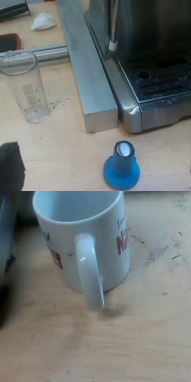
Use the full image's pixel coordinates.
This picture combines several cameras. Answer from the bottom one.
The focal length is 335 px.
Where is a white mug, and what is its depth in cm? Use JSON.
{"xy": [87, 239], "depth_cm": 28.3}
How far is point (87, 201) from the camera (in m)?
0.343
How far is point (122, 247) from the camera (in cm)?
32.5
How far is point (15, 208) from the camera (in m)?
0.412
